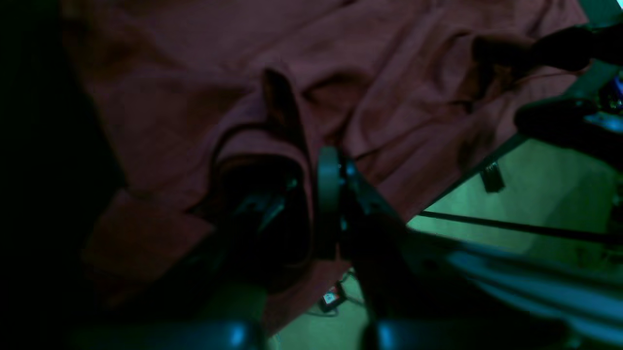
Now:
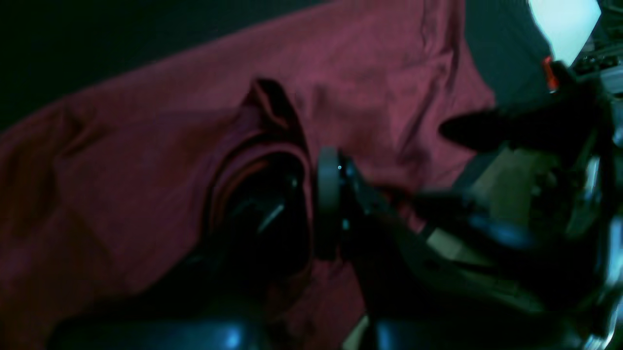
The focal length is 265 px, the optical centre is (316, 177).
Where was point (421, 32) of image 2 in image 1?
out of view
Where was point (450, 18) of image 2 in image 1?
out of view
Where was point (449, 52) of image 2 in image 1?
out of view
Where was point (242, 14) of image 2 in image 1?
out of view
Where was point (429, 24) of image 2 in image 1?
out of view
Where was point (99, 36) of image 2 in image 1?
out of view
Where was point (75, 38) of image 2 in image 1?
out of view
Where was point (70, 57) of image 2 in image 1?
out of view
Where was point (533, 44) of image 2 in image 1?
out of view
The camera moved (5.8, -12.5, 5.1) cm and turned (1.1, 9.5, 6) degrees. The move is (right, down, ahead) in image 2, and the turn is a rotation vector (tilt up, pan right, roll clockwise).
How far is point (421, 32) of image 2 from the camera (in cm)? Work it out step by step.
Same point in image 1: out of view, so can't triangulate
Depth ≈ 26.8 cm
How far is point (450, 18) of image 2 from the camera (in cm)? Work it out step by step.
Same point in image 1: out of view, so can't triangulate
Depth ≈ 29.6 cm
